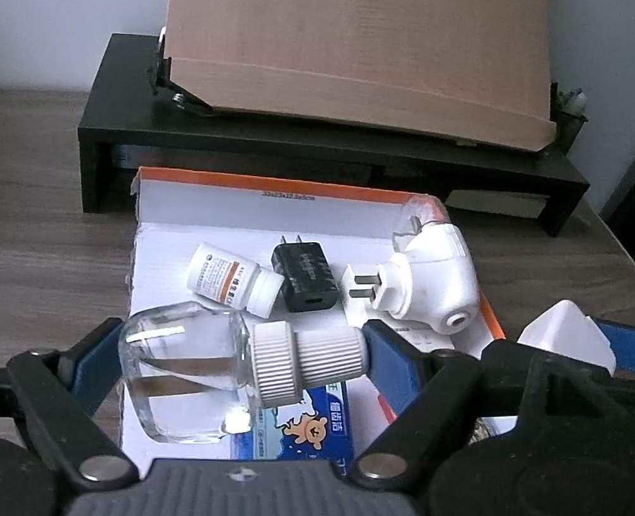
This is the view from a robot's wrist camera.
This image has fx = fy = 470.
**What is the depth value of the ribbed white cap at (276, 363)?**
about 12.8 cm

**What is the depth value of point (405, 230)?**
about 38.3 cm

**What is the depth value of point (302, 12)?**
about 33.4 cm

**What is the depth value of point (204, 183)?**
about 31.8 cm

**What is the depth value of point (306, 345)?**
about 13.7 cm

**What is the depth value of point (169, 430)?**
about 12.4 cm

